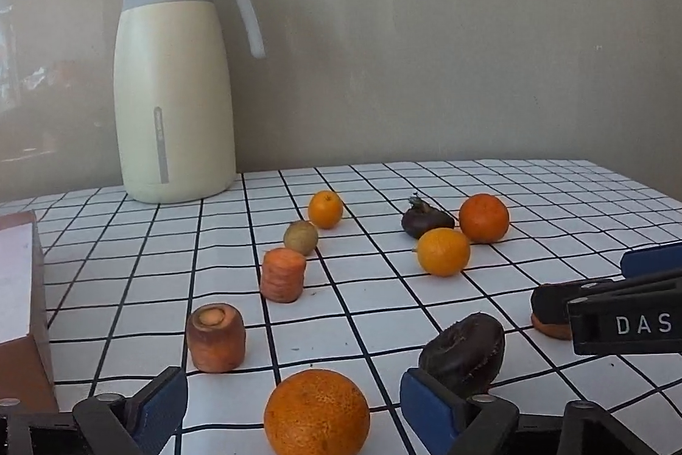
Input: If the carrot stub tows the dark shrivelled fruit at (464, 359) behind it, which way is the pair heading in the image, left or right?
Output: Left.
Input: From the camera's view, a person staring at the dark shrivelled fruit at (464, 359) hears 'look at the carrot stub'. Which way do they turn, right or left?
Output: Left.
